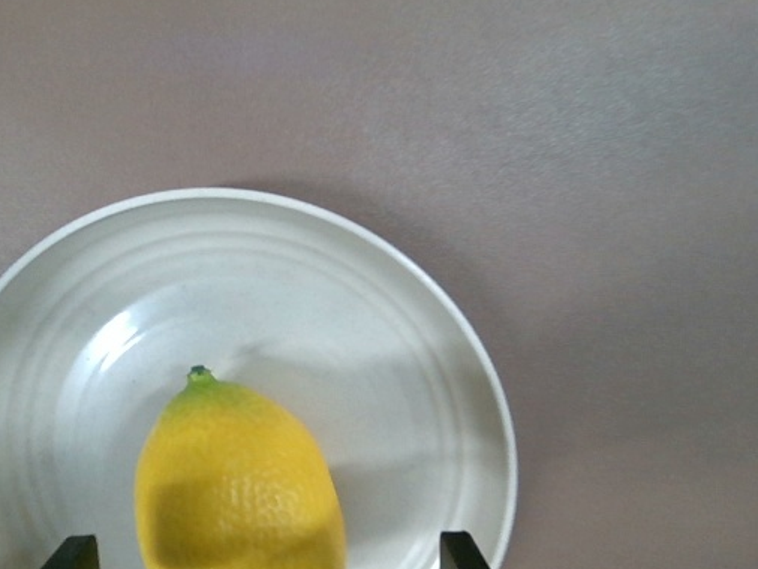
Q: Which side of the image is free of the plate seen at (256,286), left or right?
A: right
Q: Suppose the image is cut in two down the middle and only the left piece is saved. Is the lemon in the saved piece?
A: yes
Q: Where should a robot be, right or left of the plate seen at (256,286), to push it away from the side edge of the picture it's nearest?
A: left
